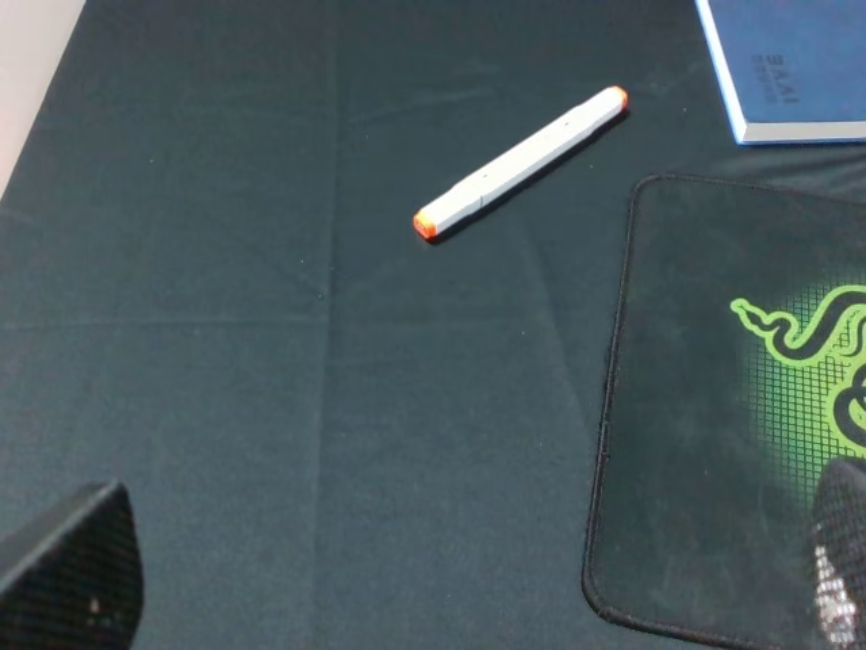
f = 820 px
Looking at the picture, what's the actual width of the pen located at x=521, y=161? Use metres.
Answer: about 0.019 metres
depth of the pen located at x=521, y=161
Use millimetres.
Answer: about 448 millimetres
